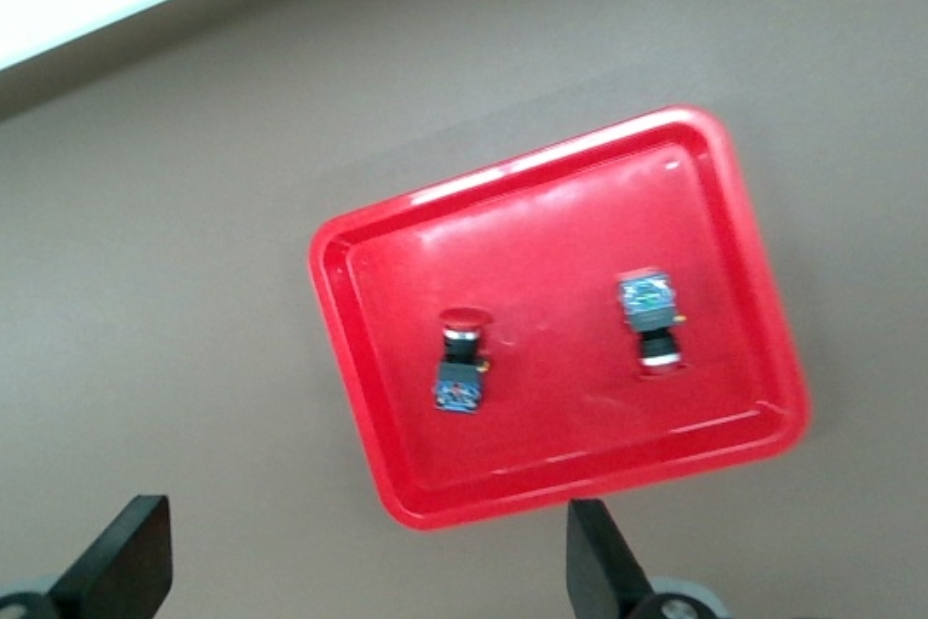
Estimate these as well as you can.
Query: Which way is the red tray at column 530, row 240 from the fingertips, left or right, and how far? Answer in inches.
Result: right by 4.1 inches
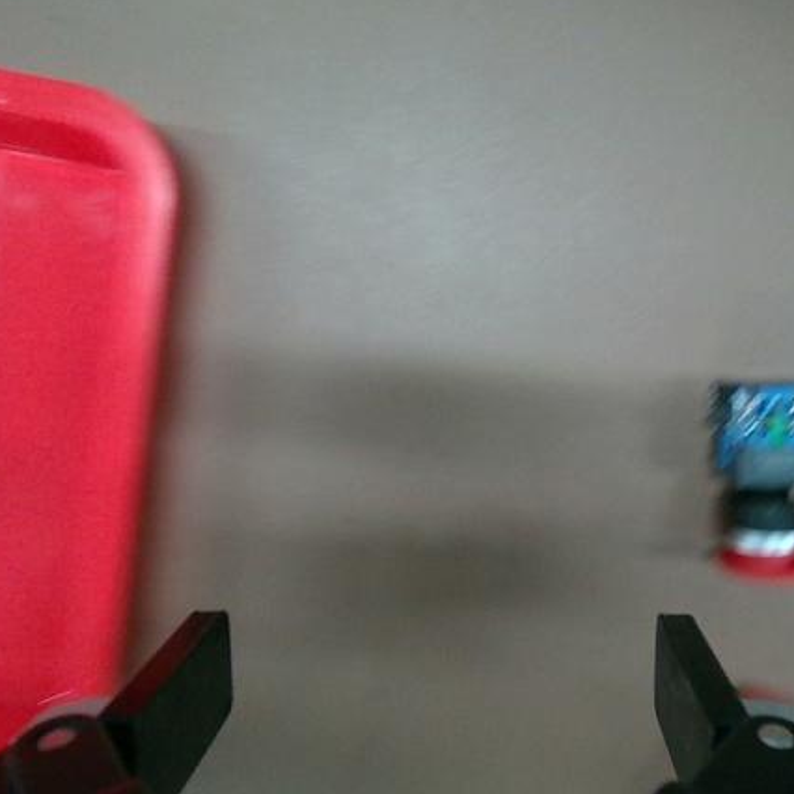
Query: Which way is the red tray at column 30, row 189 from the fingertips, left or right, and how far? Answer in inches.
Result: left by 6.6 inches
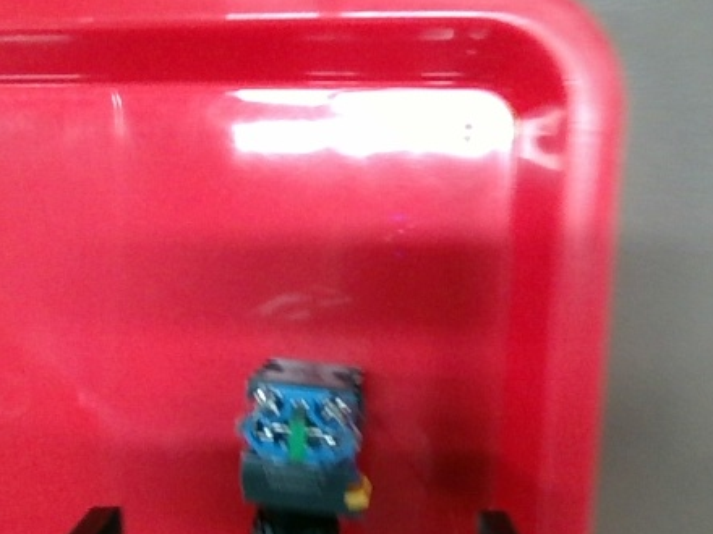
Query: Which way is the red tray at column 102, row 193 from the fingertips, left or right, and how far? Answer in inches.
Result: left by 2.7 inches
